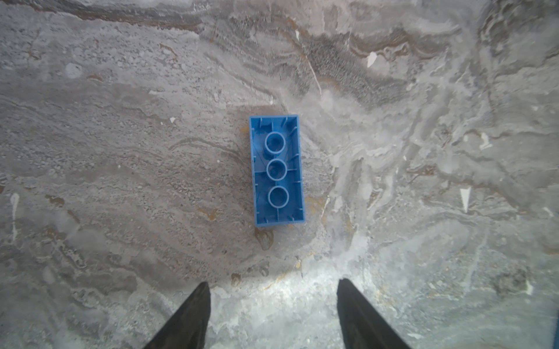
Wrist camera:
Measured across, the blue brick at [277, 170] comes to 31 mm.
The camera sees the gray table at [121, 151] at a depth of 132 mm.
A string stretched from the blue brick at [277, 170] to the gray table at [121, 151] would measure 106 mm.
